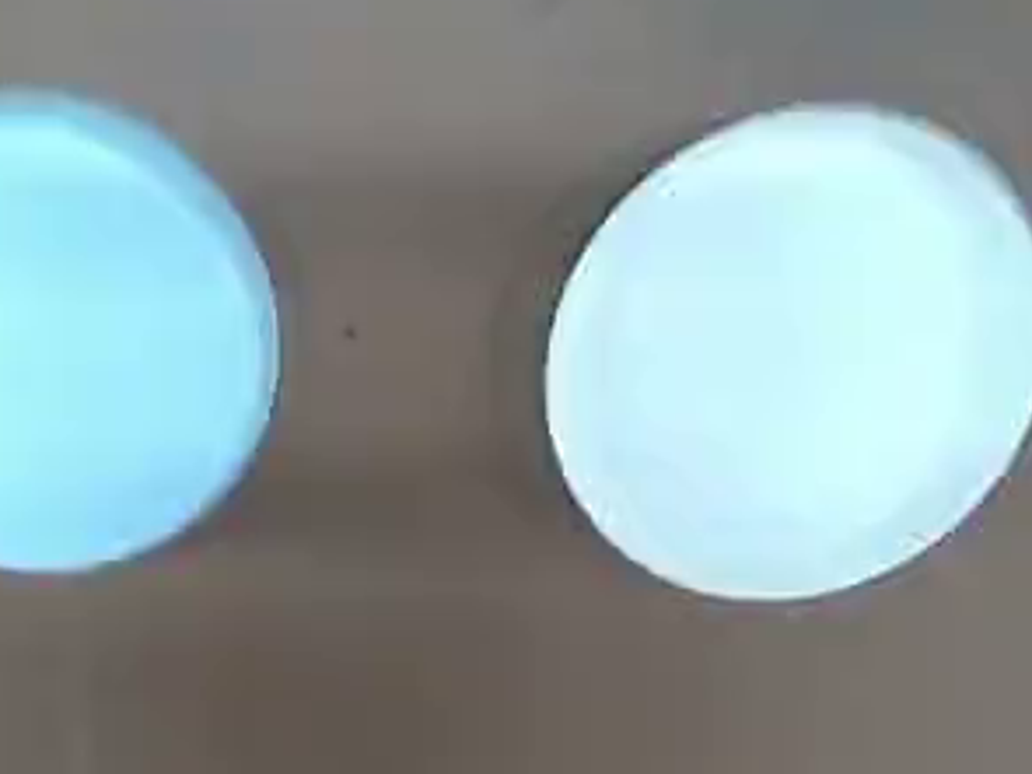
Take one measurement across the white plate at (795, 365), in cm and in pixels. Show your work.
Physical span ≈ 18.0 cm
Opposite edges: (799, 110), (799, 597)
Apparent span = 597 − 110 = 487 px
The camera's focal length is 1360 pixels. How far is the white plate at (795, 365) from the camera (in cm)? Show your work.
Depth = focal length × physical span / apparent span = 1360 × 18.0 / 487 = 50.3 cm
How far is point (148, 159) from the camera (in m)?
0.460
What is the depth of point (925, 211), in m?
0.471
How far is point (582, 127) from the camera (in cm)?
48.0
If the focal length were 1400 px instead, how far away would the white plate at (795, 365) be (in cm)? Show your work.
Depth = focal length × physical span / apparent span = 1400 × 18.0 / 487 = 51.7 cm
